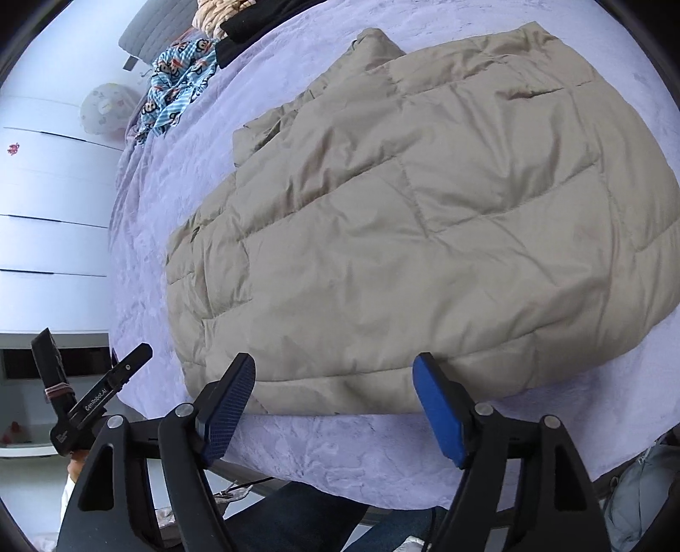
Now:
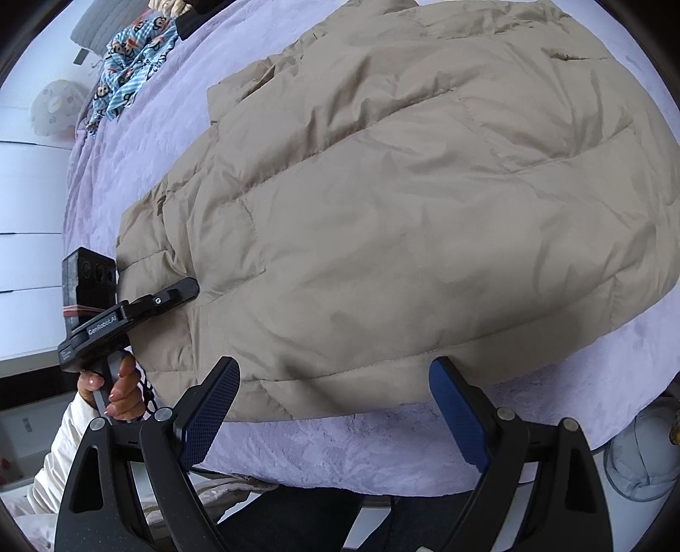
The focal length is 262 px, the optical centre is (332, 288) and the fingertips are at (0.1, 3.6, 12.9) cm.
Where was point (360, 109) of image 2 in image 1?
[323, 178]
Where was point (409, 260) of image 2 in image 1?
[334, 304]
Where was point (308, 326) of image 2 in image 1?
[269, 343]
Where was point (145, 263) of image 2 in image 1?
[183, 281]
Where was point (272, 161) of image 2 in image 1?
[262, 216]
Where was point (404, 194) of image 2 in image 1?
[338, 254]
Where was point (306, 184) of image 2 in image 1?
[283, 239]
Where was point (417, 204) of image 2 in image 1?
[346, 263]
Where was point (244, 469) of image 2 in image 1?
[234, 454]
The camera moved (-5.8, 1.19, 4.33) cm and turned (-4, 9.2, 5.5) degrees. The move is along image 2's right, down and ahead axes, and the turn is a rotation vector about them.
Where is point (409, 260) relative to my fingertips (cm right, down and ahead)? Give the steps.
In image 1: (334, 304)
Lens distortion: small
Without the rotation = (334, 304) rotated by (4, -9.2, -5.5) degrees = (292, 288)
Shift in x = 292 - 409 = -117 px
Pixels from centre = 292 - 332 = -40 px
Depth = (focal length * move right - pixels from centre * move ahead) / shift = (262 * (-5.8) - (-40) * 4.33) / (-117) = (-1519.6 - (-173.2)) / (-117) = -1346.4 / (-117) = 11.5 cm
Right of the camera = (x - centre x) * depth / focal length = (409 - 332) * 11.5 / 262 = 3.4 cm
Down from the camera = (y - centre y) * depth / focal length = (260 - 288) * 11.5 / 262 = -1.2 cm
Offset = (right, down, depth) - fingertips = (3.4, -1.2, 11.5) - (0.1, 3.6, 12.9) = (3.3, -4.8, -1.4) cm
Between the fingers? no
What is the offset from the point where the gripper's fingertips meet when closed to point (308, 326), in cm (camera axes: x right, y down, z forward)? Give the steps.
In image 1: (269, 343)
Lens distortion: small
Without the rotation = (269, 343) rotated by (4, -9.2, -5.5) degrees = (229, 335)
Shift in x = 229 - 308 = -79 px
Pixels from centre = 229 - 332 = -103 px
Depth = (focal length * move right - pixels from centre * move ahead) / shift = (262 * (-5.8) - (-103) * 4.33) / (-79) = (-1519.6 - (-445.99)) / (-79) = -1073.61 / (-79) = 13.6 cm
Right of the camera = (x - centre x) * depth / focal length = (308 - 332) * 13.6 / 262 = -1.2 cm
Down from the camera = (y - centre y) * depth / focal length = (326 - 288) * 13.6 / 262 = 2.0 cm
Offset = (right, down, depth) - fingertips = (-1.2, 2.0, 13.6) - (0.1, 3.6, 12.9) = (-1.3, -1.6, 0.7) cm
Between the fingers? maybe
